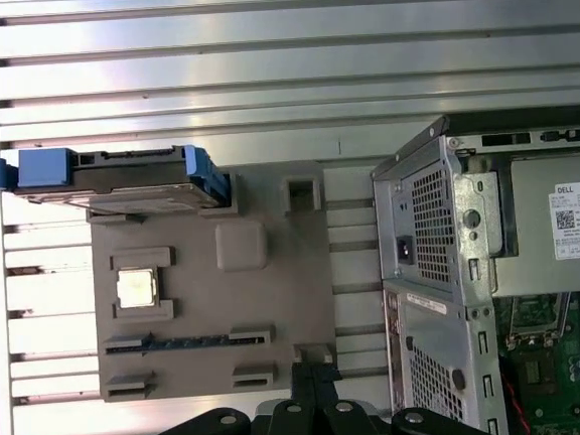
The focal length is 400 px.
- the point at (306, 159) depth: 381 mm
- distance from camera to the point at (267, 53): 388 mm
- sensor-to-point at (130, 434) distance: 360 mm
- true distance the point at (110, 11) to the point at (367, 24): 250 mm
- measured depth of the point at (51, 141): 379 mm
